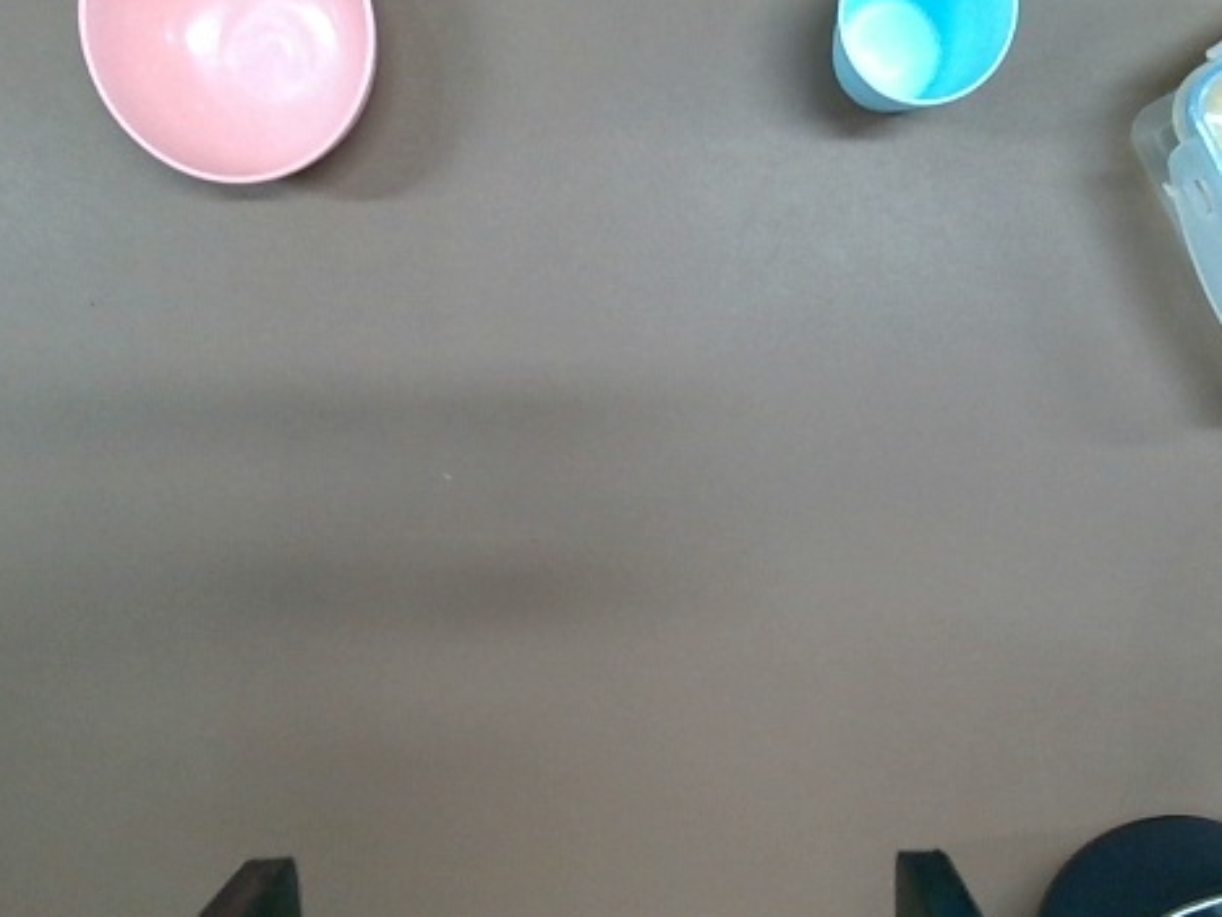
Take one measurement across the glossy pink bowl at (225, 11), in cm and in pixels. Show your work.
Actual size: about 13.3 cm
Edges: (79, 24), (374, 24)
Apparent size = 374 - 79 = 295 px
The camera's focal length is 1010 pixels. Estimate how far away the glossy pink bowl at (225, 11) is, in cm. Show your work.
Distance from the camera = focal length * actual size / apparent size = 1010 * 13.3 / 295 = 45.5 cm
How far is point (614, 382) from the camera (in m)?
0.540
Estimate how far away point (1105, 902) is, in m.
0.549
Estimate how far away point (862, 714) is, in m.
0.578
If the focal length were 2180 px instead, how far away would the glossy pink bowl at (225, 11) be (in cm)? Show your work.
Distance from the camera = focal length * actual size / apparent size = 2180 * 13.3 / 295 = 98.3 cm
